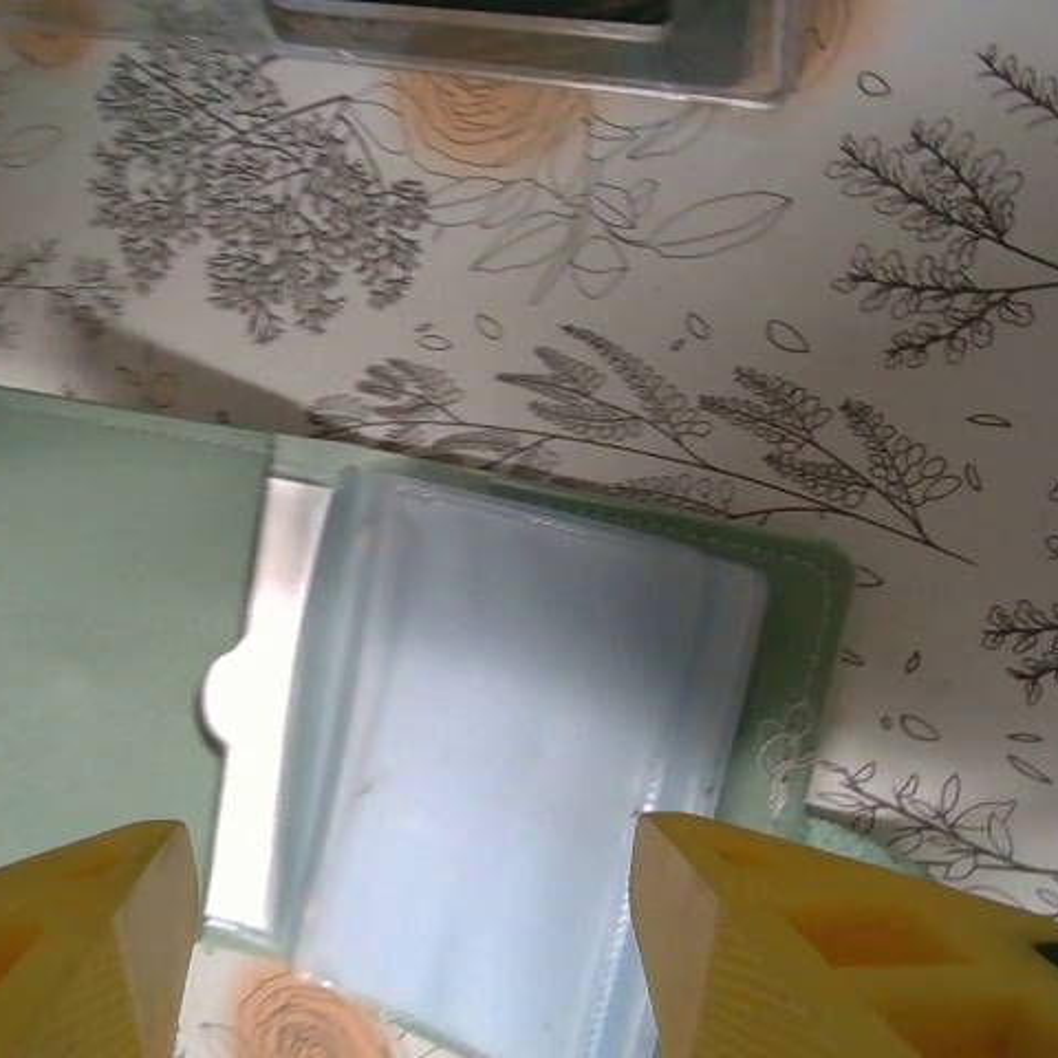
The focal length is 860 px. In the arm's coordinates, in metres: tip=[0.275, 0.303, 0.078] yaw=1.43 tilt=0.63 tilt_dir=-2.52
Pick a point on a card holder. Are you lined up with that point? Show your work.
Card holder: pixel (530, 728)
Spot straight below the gripper: (562, 738)
Gap right in the image ≈ -0.006 m
Gap up in the image ≈ 0.001 m
Image right, in the arm's axes = (cos(yaw), sin(yaw)) = (cos(1.43), sin(1.43)) = (0.140, 0.990)
Image up, in the arm's axes = (-sin(yaw), cos(yaw)) = (-0.990, 0.140)
Move = gap right × image right + gap up × image up = -0.006 × (0.140, 0.990) + 0.001 × (-0.990, 0.140) = (-0.002, -0.006) m
Target = tip + move = (0.275, 0.303) + (-0.002, -0.006) = (0.273, 0.297) m
Distance to move = √((-0.002)² + (-0.006)²) = 0.006 m
Lined up (within 0.02 m)? 0.006 < 0.02, so yes
